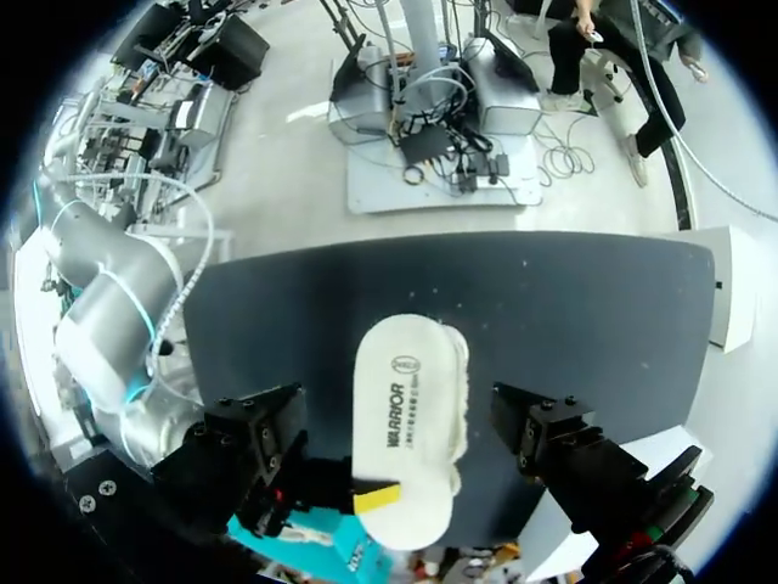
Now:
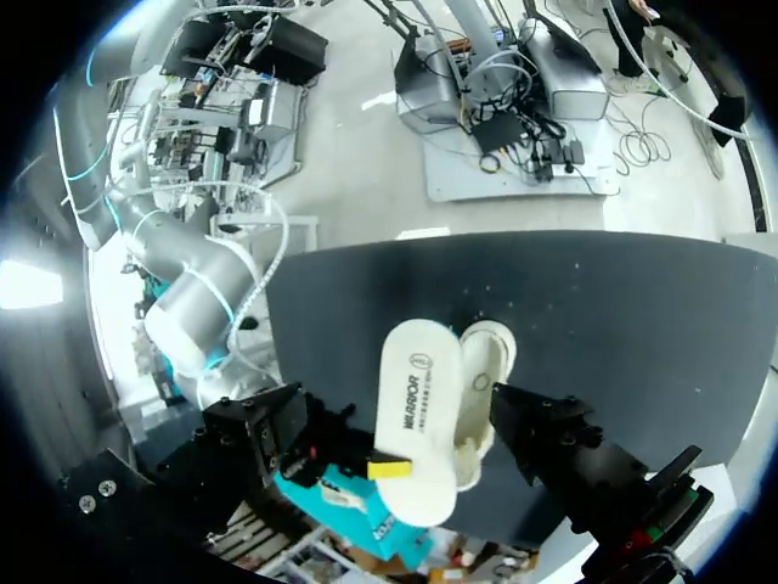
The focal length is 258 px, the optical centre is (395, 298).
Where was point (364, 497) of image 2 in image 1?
[330, 530]
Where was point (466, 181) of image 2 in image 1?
[388, 193]
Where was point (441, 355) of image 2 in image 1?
[431, 355]
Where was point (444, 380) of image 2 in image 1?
[434, 384]
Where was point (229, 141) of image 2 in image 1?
[153, 146]
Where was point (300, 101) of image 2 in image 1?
[229, 107]
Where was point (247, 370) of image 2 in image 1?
[175, 400]
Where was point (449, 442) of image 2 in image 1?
[443, 455]
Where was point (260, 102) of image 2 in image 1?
[190, 105]
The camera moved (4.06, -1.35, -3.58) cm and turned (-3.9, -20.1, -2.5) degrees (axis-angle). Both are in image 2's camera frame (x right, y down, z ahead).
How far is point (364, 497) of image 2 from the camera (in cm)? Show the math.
In image 1: (330, 530)
Lens distortion: too large to triangulate
Depth ≈ 33.0 cm
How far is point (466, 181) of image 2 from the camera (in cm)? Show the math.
In image 1: (388, 193)
Lens distortion: too large to triangulate
Depth ≈ 93.4 cm
